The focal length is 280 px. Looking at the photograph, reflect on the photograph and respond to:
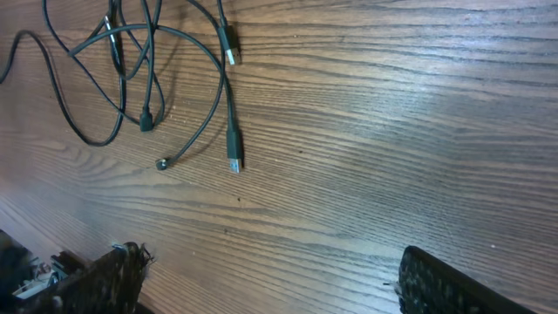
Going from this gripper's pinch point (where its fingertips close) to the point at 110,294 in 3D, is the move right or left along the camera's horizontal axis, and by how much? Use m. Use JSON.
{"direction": "left", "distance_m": 0.043}

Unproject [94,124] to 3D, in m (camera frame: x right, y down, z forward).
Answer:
(-0.244, -0.042, 0.376)

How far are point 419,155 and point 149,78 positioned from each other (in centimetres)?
24.9

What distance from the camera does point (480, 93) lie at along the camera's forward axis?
16.2 centimetres

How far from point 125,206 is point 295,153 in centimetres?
26.6

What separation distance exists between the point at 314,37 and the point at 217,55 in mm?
94

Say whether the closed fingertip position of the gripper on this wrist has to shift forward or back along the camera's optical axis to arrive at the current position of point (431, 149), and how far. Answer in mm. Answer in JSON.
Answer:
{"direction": "forward", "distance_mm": 85}

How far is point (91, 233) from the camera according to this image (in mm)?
438

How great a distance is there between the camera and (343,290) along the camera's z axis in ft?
0.755

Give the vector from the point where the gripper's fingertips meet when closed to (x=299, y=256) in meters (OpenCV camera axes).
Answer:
(0.020, 0.053, 0.151)

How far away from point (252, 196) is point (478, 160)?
17.4 centimetres

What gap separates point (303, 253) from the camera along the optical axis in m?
0.243

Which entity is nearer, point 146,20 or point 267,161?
point 267,161

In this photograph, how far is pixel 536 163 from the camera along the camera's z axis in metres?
0.155

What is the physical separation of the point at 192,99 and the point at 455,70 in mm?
219

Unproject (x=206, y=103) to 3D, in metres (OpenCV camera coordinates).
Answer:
(-0.067, -0.050, 0.270)

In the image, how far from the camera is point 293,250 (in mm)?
248

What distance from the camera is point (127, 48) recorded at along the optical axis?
0.314 metres

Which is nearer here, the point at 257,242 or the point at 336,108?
the point at 336,108

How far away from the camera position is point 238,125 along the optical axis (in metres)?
0.254

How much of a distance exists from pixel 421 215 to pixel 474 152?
0.052m

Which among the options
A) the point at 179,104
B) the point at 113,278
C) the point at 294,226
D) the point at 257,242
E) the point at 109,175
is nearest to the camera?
the point at 113,278

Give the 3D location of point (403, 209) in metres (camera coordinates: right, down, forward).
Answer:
(0.088, 0.037, 0.195)

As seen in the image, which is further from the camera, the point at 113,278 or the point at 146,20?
the point at 146,20

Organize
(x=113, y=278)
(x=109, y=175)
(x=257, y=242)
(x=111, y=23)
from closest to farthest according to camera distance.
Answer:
(x=113, y=278), (x=257, y=242), (x=111, y=23), (x=109, y=175)

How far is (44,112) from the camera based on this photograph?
0.445 metres

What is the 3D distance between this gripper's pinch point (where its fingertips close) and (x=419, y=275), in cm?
4.4
